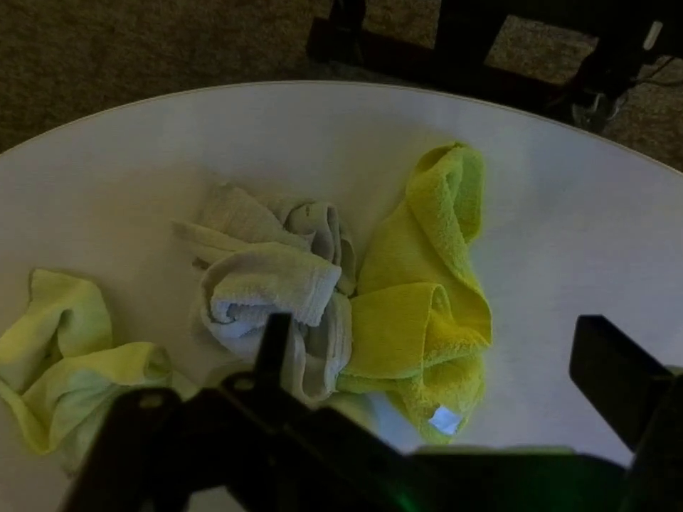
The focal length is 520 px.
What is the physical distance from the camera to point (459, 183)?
1.319 feet

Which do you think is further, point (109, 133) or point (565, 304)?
point (109, 133)

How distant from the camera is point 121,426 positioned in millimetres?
99

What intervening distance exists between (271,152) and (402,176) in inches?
4.57

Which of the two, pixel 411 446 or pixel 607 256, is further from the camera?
pixel 411 446

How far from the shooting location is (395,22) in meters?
1.105

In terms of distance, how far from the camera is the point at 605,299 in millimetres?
429

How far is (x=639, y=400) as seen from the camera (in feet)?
0.415

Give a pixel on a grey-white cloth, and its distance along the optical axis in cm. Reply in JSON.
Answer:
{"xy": [265, 284], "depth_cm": 39.4}

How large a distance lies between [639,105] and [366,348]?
0.940 m

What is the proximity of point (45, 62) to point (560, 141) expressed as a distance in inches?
49.53

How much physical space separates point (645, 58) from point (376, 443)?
0.390 m

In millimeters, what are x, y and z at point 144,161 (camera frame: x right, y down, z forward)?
(-180, -87, 476)

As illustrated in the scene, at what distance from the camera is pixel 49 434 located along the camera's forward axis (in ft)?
1.543

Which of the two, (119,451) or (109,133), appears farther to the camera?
(109,133)

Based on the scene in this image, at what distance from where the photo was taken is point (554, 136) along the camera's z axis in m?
0.420

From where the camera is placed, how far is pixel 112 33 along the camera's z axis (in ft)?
3.961

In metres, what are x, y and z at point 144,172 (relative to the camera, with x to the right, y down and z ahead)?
(-0.181, -0.077, 0.478)

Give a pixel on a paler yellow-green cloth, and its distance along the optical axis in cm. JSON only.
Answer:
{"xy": [78, 356], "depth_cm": 46.3}
